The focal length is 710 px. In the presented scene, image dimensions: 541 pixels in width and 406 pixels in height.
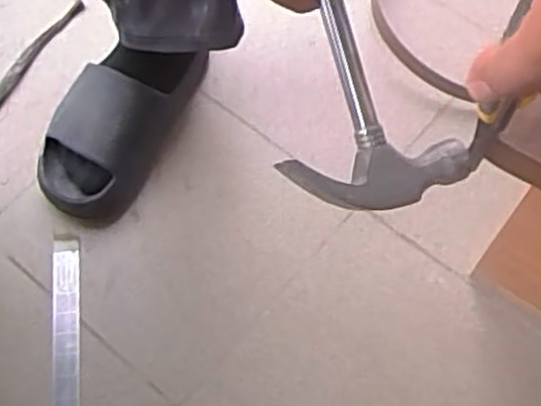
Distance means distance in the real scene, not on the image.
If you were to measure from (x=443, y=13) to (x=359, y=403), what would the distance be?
1.672ft

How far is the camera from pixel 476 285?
0.755 meters

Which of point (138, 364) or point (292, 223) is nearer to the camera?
point (138, 364)

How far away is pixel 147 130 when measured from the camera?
30.90 inches

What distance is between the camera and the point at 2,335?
723 millimetres

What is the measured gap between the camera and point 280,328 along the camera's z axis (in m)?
0.732

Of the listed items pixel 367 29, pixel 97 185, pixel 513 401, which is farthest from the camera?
pixel 367 29

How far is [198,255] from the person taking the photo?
2.511ft

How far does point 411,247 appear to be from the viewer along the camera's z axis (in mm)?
772

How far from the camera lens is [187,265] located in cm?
75.9

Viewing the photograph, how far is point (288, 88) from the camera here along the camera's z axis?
0.876m

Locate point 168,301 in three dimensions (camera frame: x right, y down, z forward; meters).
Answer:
(-0.109, 0.105, 0.740)

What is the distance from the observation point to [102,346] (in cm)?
71.5

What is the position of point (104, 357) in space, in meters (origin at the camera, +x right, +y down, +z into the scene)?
(-0.171, 0.159, 0.711)

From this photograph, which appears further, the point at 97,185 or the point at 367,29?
the point at 367,29

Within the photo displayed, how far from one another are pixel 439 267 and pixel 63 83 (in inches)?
19.38

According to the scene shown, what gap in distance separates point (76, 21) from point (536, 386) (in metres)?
0.682

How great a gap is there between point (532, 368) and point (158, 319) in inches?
15.06

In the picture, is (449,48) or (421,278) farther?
(449,48)

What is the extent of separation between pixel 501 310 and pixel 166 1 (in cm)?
46.3

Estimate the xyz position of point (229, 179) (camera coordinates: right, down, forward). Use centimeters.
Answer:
(-4.8, -2.7, 82.0)

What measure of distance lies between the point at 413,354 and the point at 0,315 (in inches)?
17.14

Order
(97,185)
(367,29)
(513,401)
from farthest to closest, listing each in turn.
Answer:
1. (367,29)
2. (97,185)
3. (513,401)
